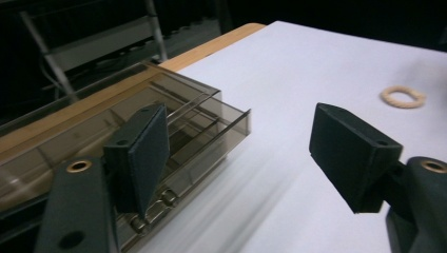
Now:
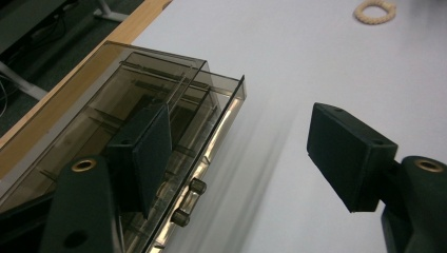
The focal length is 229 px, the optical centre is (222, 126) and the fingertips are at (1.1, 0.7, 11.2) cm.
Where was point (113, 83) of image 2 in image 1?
[135, 98]
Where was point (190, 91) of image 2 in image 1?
[198, 118]
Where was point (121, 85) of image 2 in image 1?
[142, 101]
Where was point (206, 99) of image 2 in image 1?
[211, 129]
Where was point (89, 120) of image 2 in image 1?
[103, 123]
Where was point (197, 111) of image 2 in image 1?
[196, 137]
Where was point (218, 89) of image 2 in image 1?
[227, 121]
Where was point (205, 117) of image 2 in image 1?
[201, 145]
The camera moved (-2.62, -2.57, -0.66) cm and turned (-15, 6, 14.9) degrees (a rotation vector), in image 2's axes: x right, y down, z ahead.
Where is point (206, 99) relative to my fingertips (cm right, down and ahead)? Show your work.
Match in image 1: (211, 129)
Lens distortion: small
Without the rotation = (211, 129) rotated by (15, -6, -14.9) degrees = (179, 74)
Parallax in x = 179 − 206 = -27 px
Pixels from centre = 179 − 222 = -43 px
Depth = (focal length × move right − pixels from centre × move ahead) ÷ parallax = (229 × (-2.62) − (-43) × (-0.66)) ÷ (-27) = (-599.98 − 28.38) ÷ (-27) = -628.36 ÷ (-27) = 23.3 cm
Right of the camera = (x − centre x) × depth ÷ focal length = (206 − 222) × 23.3 ÷ 229 = -1.6 cm
Down from the camera = (y − centre y) × depth ÷ focal length = (99 − 126) × 23.3 ÷ 229 = -2.7 cm
From the fingertips = (right, down, depth) − fingertips = (-1.6, -2.7, 23.3) − (1.1, 0.7, 11.2) = (-2.7, -3.4, 12.1) cm
Between the fingers? no
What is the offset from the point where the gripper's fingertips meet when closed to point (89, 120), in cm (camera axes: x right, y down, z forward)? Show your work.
Match in image 1: (103, 123)
Lens distortion: small
Without the rotation = (103, 123) rotated by (15, -6, -14.9) degrees = (63, 97)
Parallax in x = 63 − 89 = -26 px
Pixels from centre = 63 − 222 = -159 px
Depth = (focal length × move right − pixels from centre × move ahead) ÷ parallax = (229 × (-2.62) − (-159) × (-0.66)) ÷ (-26) = (-599.98 − 104.94) ÷ (-26) = -704.92 ÷ (-26) = 27.1 cm
Right of the camera ≈ -15.9 cm
Down from the camera ≈ -0.6 cm
From the fingertips = (right, down, depth) − fingertips = (-15.9, -0.6, 27.1) − (1.1, 0.7, 11.2) = (-17.0, -1.3, 15.9) cm
Between the fingers? no
